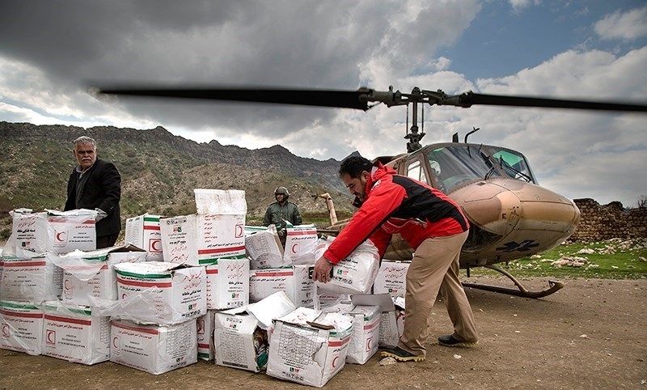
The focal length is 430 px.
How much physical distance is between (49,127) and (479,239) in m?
68.4

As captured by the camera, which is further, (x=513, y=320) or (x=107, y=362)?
(x=513, y=320)

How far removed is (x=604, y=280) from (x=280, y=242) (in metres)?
8.73

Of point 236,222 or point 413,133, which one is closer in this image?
point 236,222

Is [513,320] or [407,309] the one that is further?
[513,320]

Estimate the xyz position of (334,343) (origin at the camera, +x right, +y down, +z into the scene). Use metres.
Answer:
(0.08, 1.09, 3.12)

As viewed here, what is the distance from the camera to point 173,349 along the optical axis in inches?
130

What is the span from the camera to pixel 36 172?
144 ft

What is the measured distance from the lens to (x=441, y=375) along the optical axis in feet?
10.9

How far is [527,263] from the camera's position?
13648 mm

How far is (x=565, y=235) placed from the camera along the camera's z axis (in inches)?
216

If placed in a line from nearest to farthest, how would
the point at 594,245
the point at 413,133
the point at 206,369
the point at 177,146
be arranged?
the point at 206,369
the point at 413,133
the point at 594,245
the point at 177,146

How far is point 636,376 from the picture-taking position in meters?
3.37

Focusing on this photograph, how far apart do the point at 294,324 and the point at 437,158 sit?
383 centimetres

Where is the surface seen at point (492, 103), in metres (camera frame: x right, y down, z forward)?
(2.34, -1.25, 5.87)

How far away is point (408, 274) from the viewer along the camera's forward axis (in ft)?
12.2

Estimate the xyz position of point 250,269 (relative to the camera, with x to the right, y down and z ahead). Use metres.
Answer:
(-0.69, 0.70, 4.01)

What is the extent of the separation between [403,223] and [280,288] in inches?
49.5

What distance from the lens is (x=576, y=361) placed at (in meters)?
3.74

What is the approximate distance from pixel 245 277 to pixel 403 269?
169cm

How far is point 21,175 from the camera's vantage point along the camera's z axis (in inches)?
1704

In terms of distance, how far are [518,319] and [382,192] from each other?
3.42 metres

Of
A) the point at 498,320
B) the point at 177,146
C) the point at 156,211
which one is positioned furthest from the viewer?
the point at 177,146
